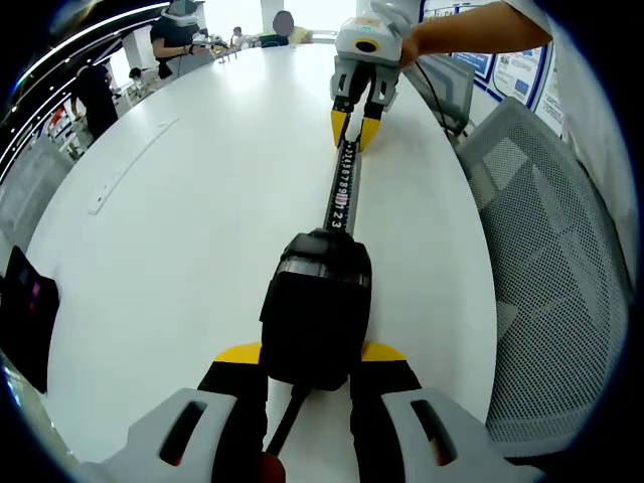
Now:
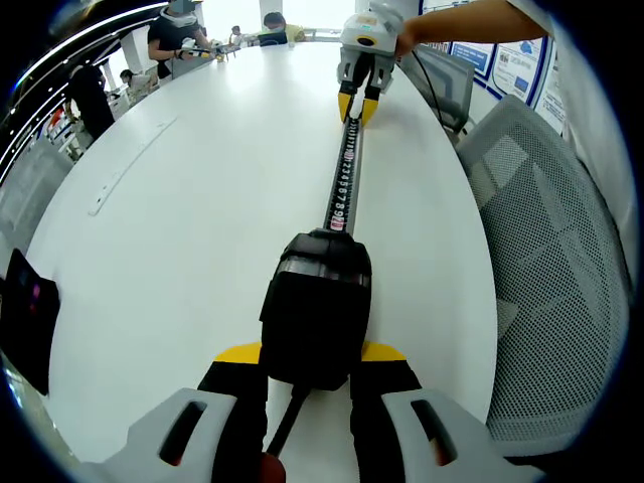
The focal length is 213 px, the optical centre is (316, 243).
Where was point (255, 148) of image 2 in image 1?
[255, 149]
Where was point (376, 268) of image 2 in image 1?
[376, 268]
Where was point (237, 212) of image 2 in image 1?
[238, 213]
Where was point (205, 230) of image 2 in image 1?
[206, 231]
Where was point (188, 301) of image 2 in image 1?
[188, 301]
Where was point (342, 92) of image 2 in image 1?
moved
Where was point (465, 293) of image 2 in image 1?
[464, 294]
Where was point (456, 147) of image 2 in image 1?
[456, 149]
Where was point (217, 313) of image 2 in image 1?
[217, 313]
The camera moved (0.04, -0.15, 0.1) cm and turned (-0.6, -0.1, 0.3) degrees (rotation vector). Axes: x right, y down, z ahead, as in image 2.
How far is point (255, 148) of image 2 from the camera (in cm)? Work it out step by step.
Same point in image 1: (255, 149)
Lens distortion: too large to triangulate
Depth by eye ~ 27.2 cm
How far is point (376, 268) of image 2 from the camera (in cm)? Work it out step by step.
Same point in image 1: (376, 268)
Lens distortion: small
Corrected for the turn = (376, 268) rotated by (0.6, 0.1, -0.3) degrees = (376, 265)
Parallax in y = 265 - 268 = -3 px, too small to triangulate
Depth by eye ~ 18.6 cm
